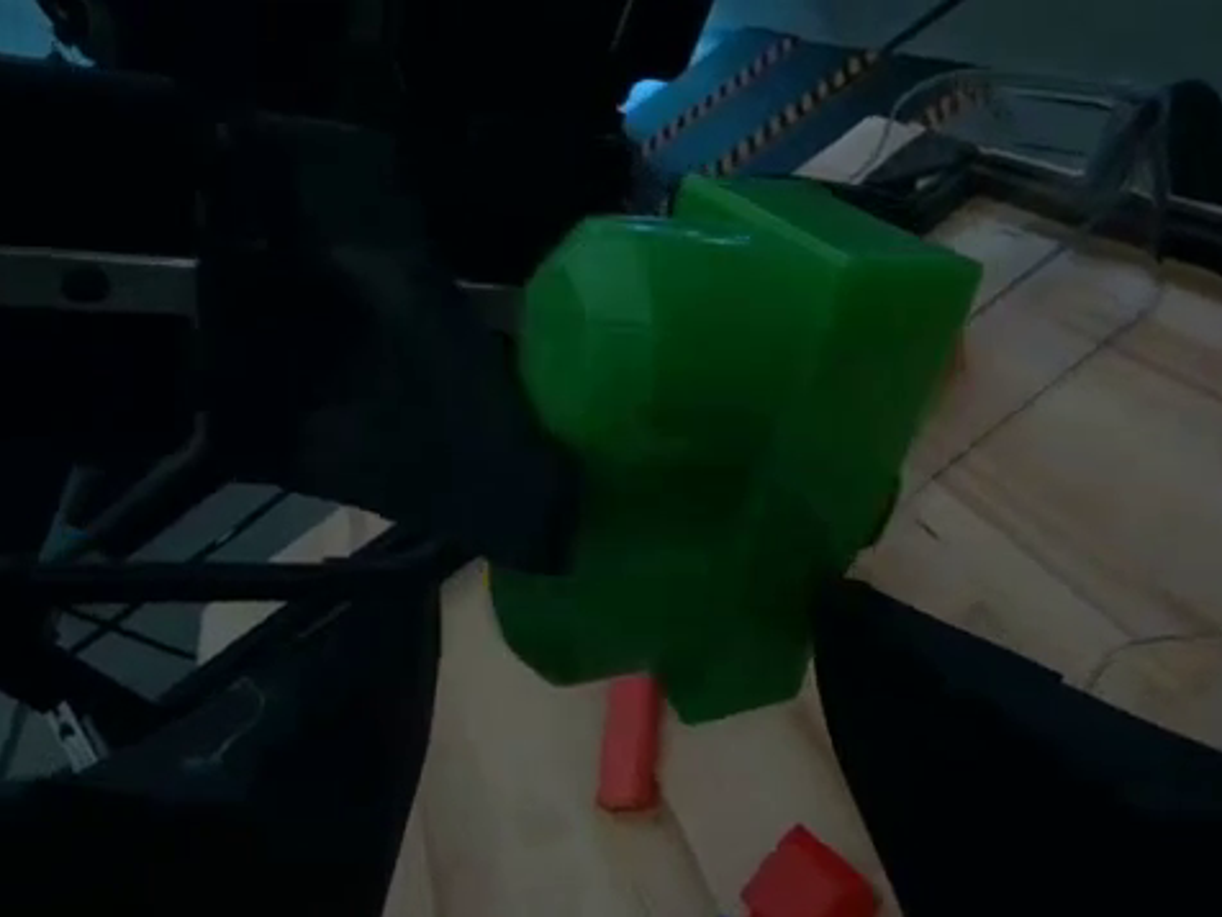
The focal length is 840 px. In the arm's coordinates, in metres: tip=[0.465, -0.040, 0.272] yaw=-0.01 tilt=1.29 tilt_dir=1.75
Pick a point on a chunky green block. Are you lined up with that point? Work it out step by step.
Chunky green block: at (740, 324)
Where the gripper would land if lowered straight down: (631, 607)
Offset right in the picture ≈ 0.030 m
Offset up in the picture ≈ 0.000 m
Picture right, in the arm's axes = (cos(yaw), sin(yaw)) = (cos(-0.01), sin(-0.01)) = (1.000, -0.010)
Picture up, in the arm's axes = (-sin(yaw), cos(yaw)) = (0.010, 1.000)
Move = offset right × picture right + offset up × picture up = 0.030 × (1.000, -0.010) + 0.000 × (0.010, 1.000) = (0.030, 0.000) m
Goal = tip + move = (0.465, -0.040) + (0.030, 0.000) = (0.495, -0.040) m
Distance to move = √(0.030² + 0.000²) = 0.030 m
Lined up (within 0.02 m)? 0.030 ≥ 0.02, so no
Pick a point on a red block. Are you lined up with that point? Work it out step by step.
Red block: at (833, 884)
Where the gripper would land if lowered straight down: (631, 607)
Offset right in the picture ≈ -0.049 m (measured in the arm's xy plane; from this camera angle, the point appears right of the landing spot)
Offset up in the picture ≈ 0.067 m (measured in the arm's xy plane; from this camera angle, the point appears below the landing spot)
Picture right, in the arm's axes = (cos(yaw), sin(yaw)) = (cos(-0.01), sin(-0.01)) = (1.000, -0.010)
Picture up, in the arm's axes = (-sin(yaw), cos(yaw)) = (0.010, 1.000)
Move = offset right × picture right + offset up × picture up = -0.049 × (1.000, -0.010) + 0.067 × (0.010, 1.000) = (-0.048, 0.067) m
Goal = tip + move = (0.465, -0.040) + (-0.048, 0.067) = (0.417, 0.027) m
Distance to move = √((-0.048)² + 0.067²) = 0.082 m
Lined up (within 0.02 m)? 0.082 ≥ 0.02, so no
